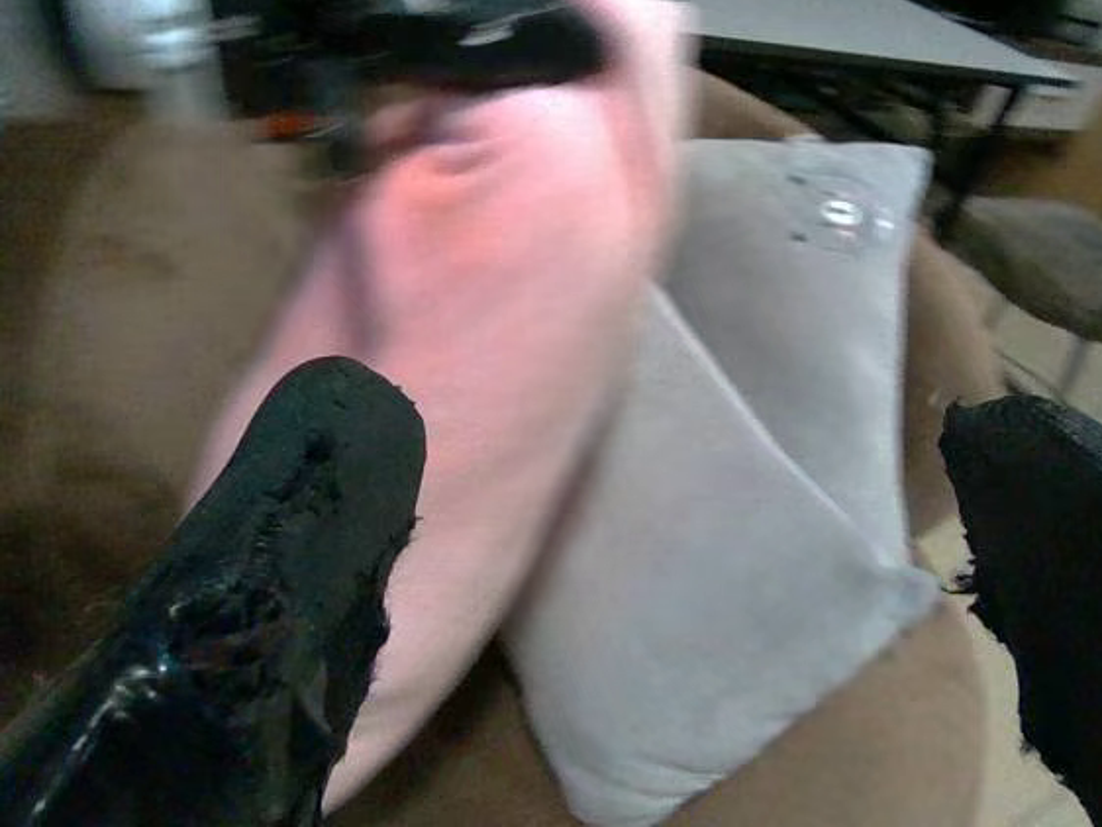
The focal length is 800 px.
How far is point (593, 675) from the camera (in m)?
0.463
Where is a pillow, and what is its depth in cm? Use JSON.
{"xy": [702, 596], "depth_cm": 44.4}
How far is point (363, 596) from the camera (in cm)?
7.9
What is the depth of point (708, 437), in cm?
48.8
